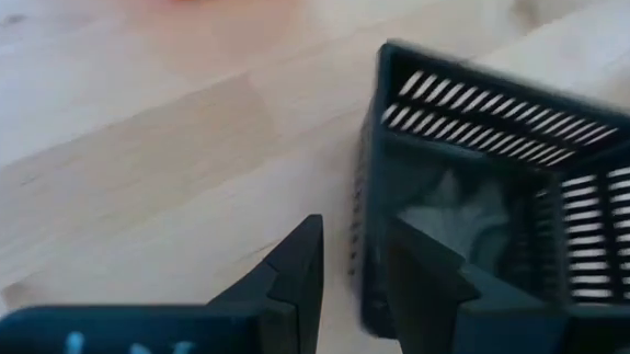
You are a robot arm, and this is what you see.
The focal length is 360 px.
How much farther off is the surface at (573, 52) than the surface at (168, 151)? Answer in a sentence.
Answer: The surface at (573, 52) is 0.102m farther back.
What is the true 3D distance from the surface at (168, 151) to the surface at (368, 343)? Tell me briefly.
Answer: Roughly 0.125m.
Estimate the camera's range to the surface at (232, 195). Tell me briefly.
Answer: Estimated at 0.163m.
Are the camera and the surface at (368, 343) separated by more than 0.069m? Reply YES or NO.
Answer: YES
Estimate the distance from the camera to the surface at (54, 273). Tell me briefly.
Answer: About 0.134m.
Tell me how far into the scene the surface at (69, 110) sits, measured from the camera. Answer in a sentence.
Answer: It's roughly 0.154m from the lens.
